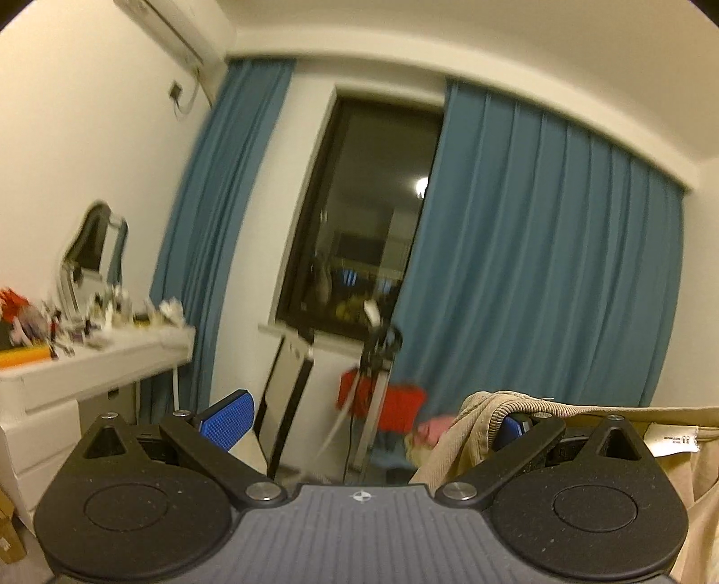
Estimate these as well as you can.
what is distance of the spot at pixel (161, 310) to the camera
Use m. 1.57
What depth would a depth sensor at the camera report for the spot at pixel (441, 241)? Use m. 1.60
Give me the range from the camera to the spot at pixel (587, 266). Use m. 1.47
What's the z-distance of the spot at pixel (419, 335) from the camera? Use m. 1.63
hey which is further back, the spot at pixel (480, 38) or the spot at pixel (165, 140) spot at pixel (165, 140)
